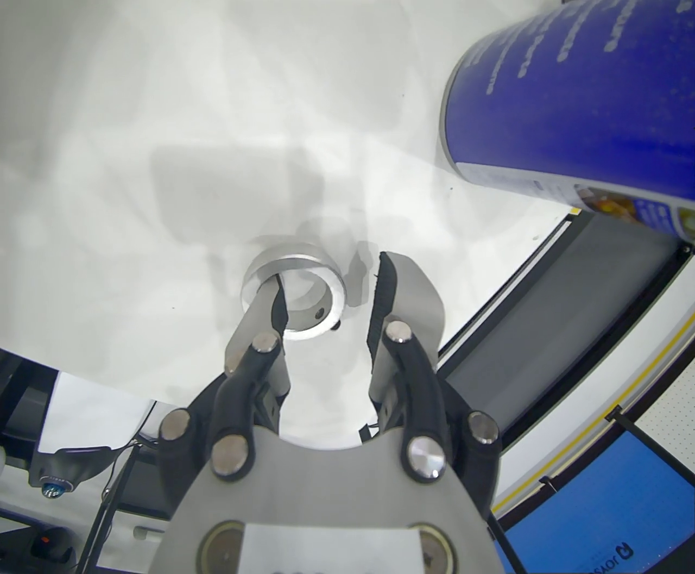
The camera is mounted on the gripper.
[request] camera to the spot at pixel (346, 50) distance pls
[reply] It's roughly 9.7 cm from the lens.
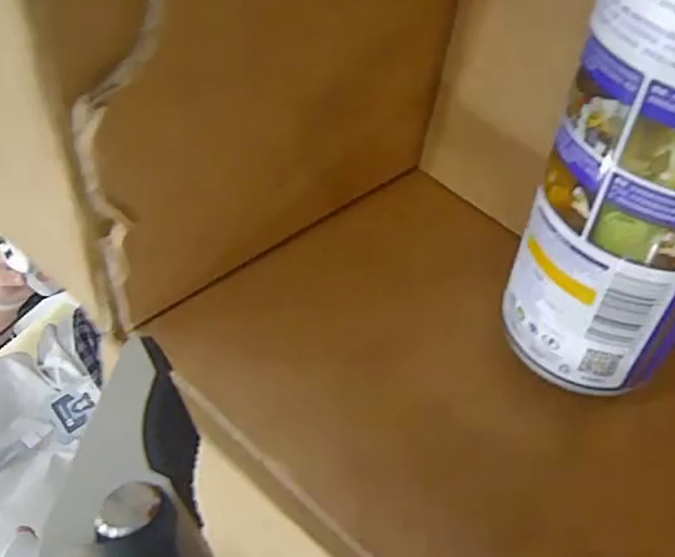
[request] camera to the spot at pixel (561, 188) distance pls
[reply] It's roughly 16.4 cm from the lens.
